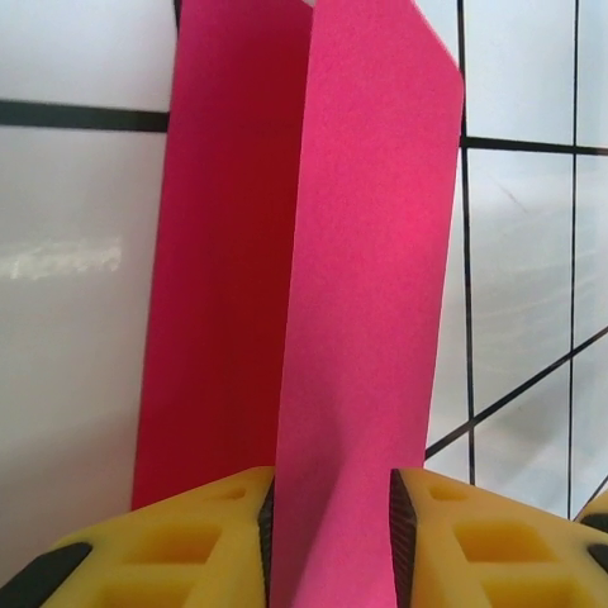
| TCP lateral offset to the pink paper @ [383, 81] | right by 0.01 m |
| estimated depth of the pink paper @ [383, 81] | 0.10 m |
